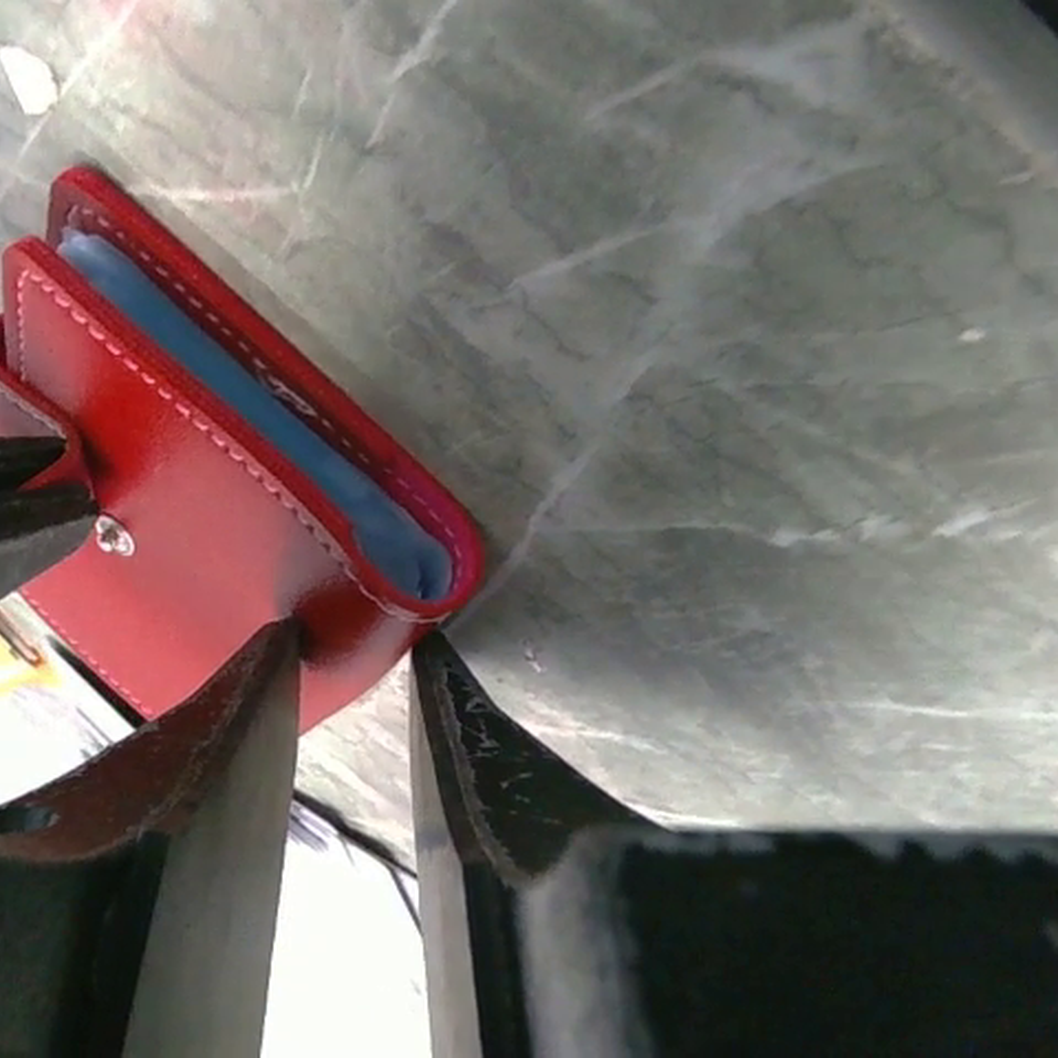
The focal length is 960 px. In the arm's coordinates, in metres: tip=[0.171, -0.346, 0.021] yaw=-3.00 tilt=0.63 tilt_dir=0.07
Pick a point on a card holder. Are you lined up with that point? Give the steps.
Card holder: pixel (276, 516)
Where the gripper would land if lowered straight down: (355, 646)
Error right in the image: about -0.009 m
Error up in the image: about 0.029 m
Image right, in the arm's axes = (cos(yaw), sin(yaw)) = (cos(-3.00), sin(-3.00)) = (-0.990, -0.141)
Image up, in the arm's axes = (-sin(yaw), cos(yaw)) = (0.141, -0.990)
Move = error right * image right + error up * image up = -0.009 * (-0.990, -0.141) + 0.029 * (0.141, -0.990) = (0.013, -0.027) m
New position = tip + move = (0.171, -0.346) + (0.013, -0.027) = (0.184, -0.373) m
Length of the move = sqrt(0.013^2 + (-0.027)^2) = 0.030 m
Lined up (within 0.02 m)? 0.030 >= 0.02, so no
